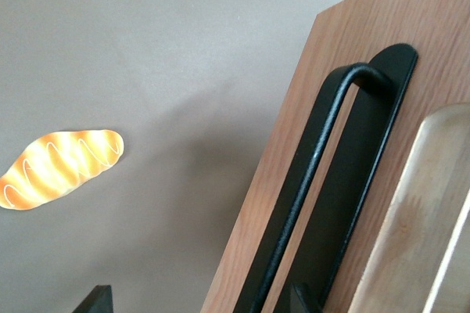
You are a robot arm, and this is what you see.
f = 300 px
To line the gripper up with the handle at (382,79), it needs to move 3.7 in to the right.
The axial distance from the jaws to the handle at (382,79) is 0.3 in.
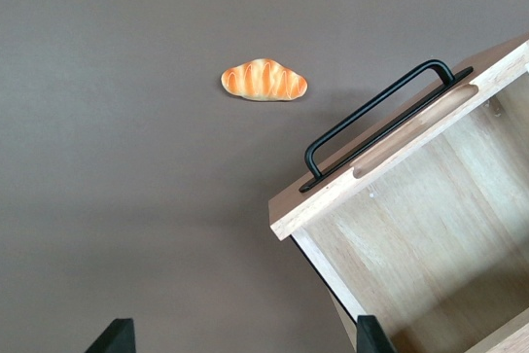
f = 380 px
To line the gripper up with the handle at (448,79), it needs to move 7.3 in to the right.
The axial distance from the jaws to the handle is 8.7 in.
